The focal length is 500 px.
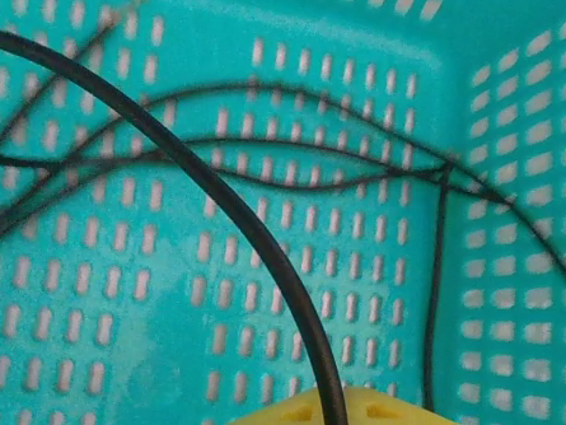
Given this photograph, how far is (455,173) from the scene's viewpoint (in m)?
0.19

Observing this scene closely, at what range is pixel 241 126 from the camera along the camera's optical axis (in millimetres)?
183

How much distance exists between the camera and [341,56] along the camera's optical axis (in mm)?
194

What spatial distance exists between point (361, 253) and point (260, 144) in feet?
0.18

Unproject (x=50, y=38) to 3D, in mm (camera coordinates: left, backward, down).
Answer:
(78, -178, -59)

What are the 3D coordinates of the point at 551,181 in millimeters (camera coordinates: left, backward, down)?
(-82, -145, -10)

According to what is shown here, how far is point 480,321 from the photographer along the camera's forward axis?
0.16 m

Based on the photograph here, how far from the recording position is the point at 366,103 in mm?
194

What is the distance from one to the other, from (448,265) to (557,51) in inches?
3.20

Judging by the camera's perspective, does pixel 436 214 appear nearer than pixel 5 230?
No

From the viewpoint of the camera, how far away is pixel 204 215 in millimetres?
175

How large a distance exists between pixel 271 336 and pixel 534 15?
14.1 centimetres

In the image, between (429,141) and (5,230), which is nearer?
(5,230)

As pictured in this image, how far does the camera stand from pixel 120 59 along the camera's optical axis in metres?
0.18

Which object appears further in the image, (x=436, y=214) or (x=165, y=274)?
(x=436, y=214)

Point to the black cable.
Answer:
(230, 204)

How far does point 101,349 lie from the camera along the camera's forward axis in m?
0.16

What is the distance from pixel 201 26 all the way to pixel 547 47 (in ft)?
0.39
